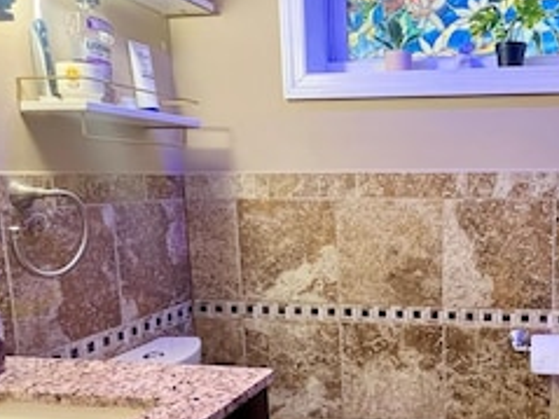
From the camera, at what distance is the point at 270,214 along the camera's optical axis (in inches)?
74.0

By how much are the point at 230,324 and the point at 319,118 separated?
66 centimetres

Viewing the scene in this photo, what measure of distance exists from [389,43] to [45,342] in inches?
46.5

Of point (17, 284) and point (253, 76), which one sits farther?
point (253, 76)

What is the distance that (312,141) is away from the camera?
182cm

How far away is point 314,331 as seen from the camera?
1.85m

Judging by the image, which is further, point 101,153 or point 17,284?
point 101,153

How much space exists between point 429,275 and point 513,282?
0.76ft

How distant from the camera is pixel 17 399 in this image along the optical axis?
1127 millimetres

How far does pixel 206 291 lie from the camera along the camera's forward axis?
197cm

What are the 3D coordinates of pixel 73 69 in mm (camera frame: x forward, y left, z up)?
(1497, 392, 278)

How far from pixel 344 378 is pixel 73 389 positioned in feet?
2.93

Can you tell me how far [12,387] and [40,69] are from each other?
0.67m

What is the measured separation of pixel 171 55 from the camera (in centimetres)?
198

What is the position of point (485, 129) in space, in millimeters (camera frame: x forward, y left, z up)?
(1631, -543, 214)

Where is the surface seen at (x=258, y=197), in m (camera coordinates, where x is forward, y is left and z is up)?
(1.89, 0.04, 0.03)

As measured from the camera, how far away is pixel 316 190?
5.97 ft

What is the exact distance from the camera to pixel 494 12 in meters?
1.74

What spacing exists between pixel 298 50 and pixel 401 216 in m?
0.53

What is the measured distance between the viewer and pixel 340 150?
179 centimetres
